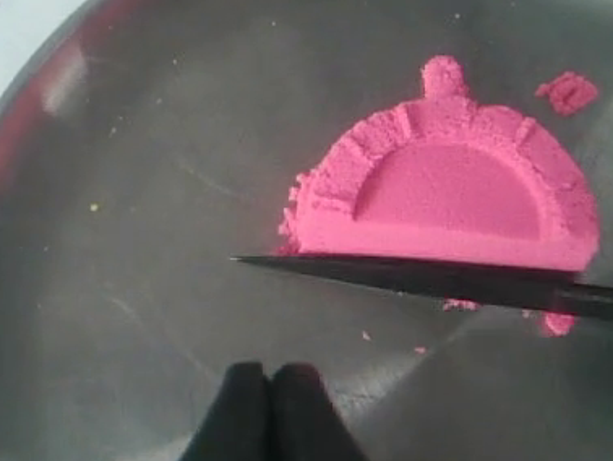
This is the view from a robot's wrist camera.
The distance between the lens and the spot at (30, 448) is 202 mm.
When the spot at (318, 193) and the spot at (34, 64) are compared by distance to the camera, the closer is the spot at (318, 193).
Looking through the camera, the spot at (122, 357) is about 206 mm away.
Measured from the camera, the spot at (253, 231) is 213 mm away.
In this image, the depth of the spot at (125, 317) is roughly 209 mm.
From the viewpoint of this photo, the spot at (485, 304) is 209 mm away.
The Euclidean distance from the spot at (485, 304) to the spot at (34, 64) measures 139 mm.
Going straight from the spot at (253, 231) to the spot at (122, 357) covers 48 mm.
